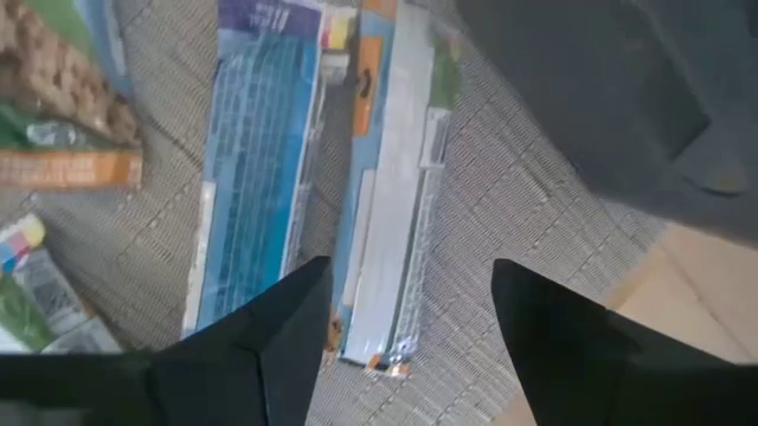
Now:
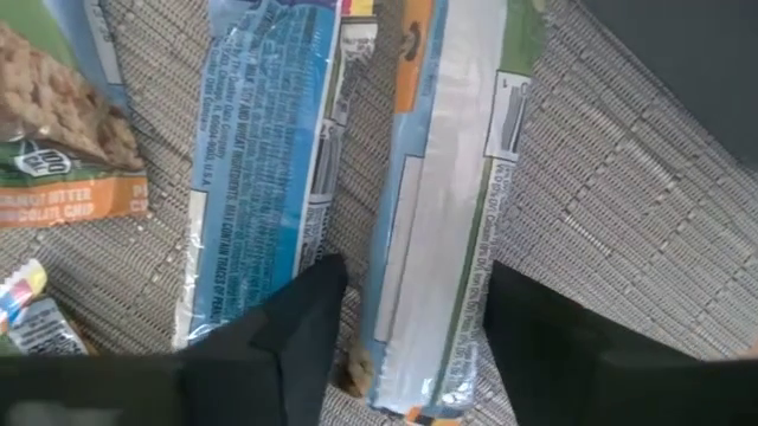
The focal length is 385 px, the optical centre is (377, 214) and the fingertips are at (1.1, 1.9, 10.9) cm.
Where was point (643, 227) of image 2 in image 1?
[524, 229]
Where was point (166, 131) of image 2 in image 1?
[161, 119]
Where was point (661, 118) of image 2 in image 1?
[541, 151]
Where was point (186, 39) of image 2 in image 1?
[186, 46]
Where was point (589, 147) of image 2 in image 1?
[490, 167]
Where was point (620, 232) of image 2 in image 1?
[507, 231]
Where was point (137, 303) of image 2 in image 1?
[120, 261]
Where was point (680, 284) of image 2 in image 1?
[545, 272]
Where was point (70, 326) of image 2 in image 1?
[61, 274]
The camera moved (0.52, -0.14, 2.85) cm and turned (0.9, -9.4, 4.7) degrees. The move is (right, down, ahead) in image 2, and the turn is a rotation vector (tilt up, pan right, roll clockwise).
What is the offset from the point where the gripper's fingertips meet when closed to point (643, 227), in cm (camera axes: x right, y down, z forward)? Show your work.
Match in image 1: (524, 229)
Lens distortion: small
With the camera's turn undone = (524, 229) rotated by (-0.9, 9.4, -4.7) degrees = (603, 221)
Disparity in x = 603 − 643 = -40 px
Pixels from centre = 603 − 377 = 226 px
Depth = (focal length × move right − pixels from centre × move ahead) / disparity = (385 × 0.52 − 226 × 2.85) / (-40) = (200.2 − 644.1) / (-40) = -443.9 / (-40) = 11.1 cm
Right of the camera = (x − centre x) × depth / focal length = (643 − 377) × 11.1 / 385 = 7.7 cm
Down from the camera = (y − centre y) × depth / focal length = (227 − 214) × 11.1 / 385 = 0.4 cm
From the fingertips = (right, down, depth) − fingertips = (7.7, 0.4, 11.1) − (1.1, 1.9, 10.9) = (6.6, -1.5, 0.2) cm
Between the fingers? no
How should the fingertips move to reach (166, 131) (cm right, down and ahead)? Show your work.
Match in image 1: (161, 119)
Lens distortion: small
With the camera's turn undone = (161, 119) rotated by (-0.9, 9.4, -4.7) degrees = (232, 146)
Disparity in x = 232 − 166 = 66 px
Pixels from centre = 232 − 377 = -145 px
Depth = (focal length × move right − pixels from centre × move ahead) / disparity = (385 × 0.52 − (-145) × 2.85) / 66 = (200.2 − (-413.25)) / 66 = 613.45 / 66 = 9.3 cm
Right of the camera = (x − centre x) × depth / focal length = (166 − 377) × 9.3 / 385 = -5.1 cm
Down from the camera = (y − centre y) × depth / focal length = (131 − 214) × 9.3 / 385 = -2.0 cm
From the fingertips = (right, down, depth) − fingertips = (-5.1, -2.0, 9.3) − (1.1, 1.9, 10.9) = (-6.2, -3.9, -1.6) cm
Between the fingers? no
